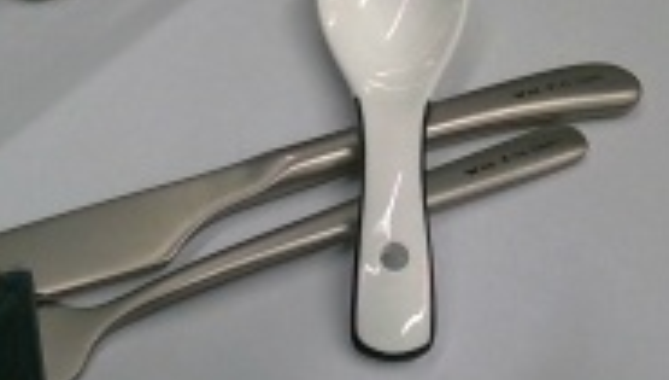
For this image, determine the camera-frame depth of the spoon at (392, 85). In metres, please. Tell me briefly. Approximately 0.203 metres.
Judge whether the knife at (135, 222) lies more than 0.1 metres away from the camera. yep
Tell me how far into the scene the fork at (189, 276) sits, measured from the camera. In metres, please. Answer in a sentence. That's 0.170 metres.
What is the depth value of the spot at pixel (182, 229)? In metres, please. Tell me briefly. Maybe 0.179 metres.
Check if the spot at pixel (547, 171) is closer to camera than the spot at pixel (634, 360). nope
